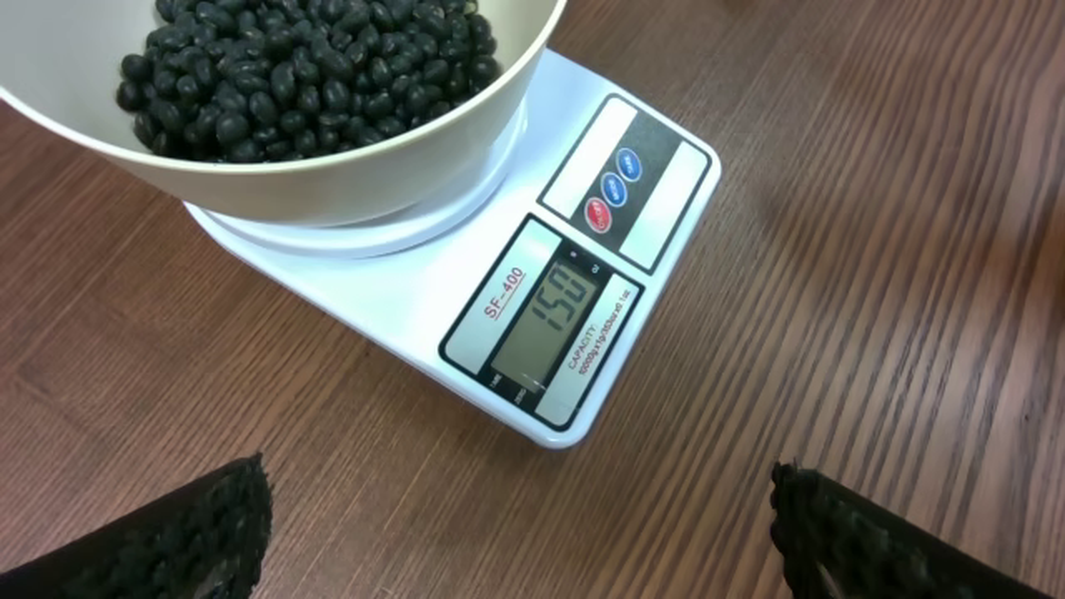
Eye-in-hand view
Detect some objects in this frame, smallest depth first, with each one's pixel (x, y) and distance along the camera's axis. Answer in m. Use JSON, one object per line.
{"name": "white bowl", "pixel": [60, 59], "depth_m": 0.161}
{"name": "black bean", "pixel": [232, 128], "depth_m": 0.173}
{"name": "black bean", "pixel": [168, 115], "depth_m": 0.176}
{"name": "black bean", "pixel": [247, 150], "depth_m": 0.177}
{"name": "black bean", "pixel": [263, 108], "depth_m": 0.177}
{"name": "black bean", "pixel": [165, 82], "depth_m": 0.178}
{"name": "black bean", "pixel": [130, 97], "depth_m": 0.179}
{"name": "black bean", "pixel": [277, 150], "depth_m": 0.180}
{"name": "black bean", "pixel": [308, 102], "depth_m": 0.181}
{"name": "black bean", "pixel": [307, 142], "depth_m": 0.181}
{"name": "black bean", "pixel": [137, 69], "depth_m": 0.182}
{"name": "black bean", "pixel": [305, 72], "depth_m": 0.182}
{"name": "black bean", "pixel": [335, 94], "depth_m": 0.182}
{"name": "black bean", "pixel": [335, 64], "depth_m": 0.183}
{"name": "black bean", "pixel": [380, 105], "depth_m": 0.186}
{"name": "black bean", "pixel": [416, 99], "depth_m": 0.188}
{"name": "black bean", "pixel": [370, 37], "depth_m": 0.189}
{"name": "white digital kitchen scale", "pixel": [526, 288], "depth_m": 0.209}

